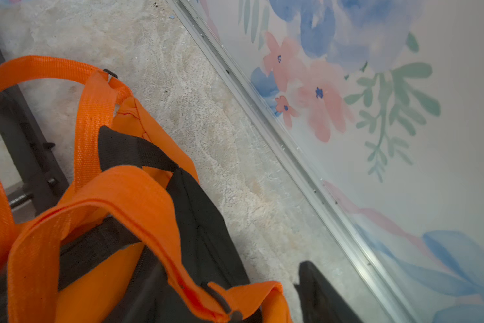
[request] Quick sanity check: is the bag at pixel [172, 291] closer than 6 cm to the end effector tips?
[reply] Yes
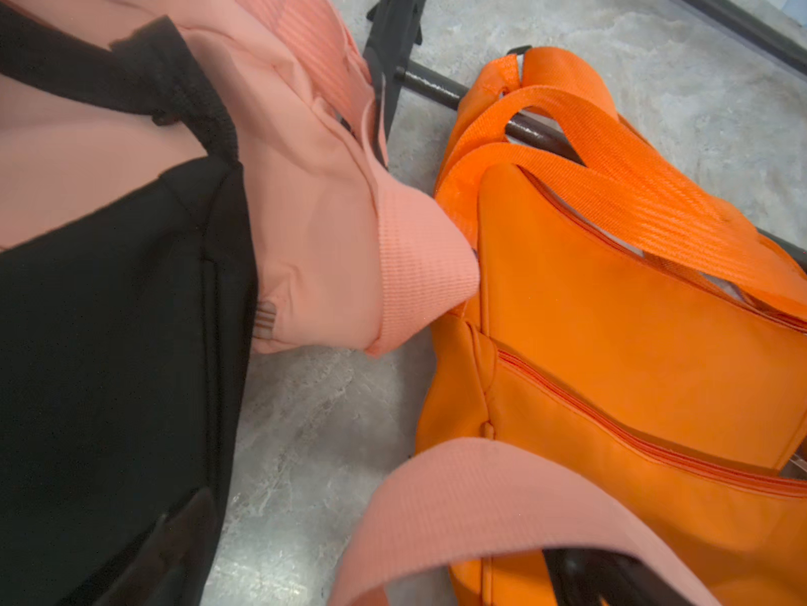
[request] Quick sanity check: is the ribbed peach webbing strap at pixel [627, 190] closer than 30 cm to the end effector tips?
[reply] Yes
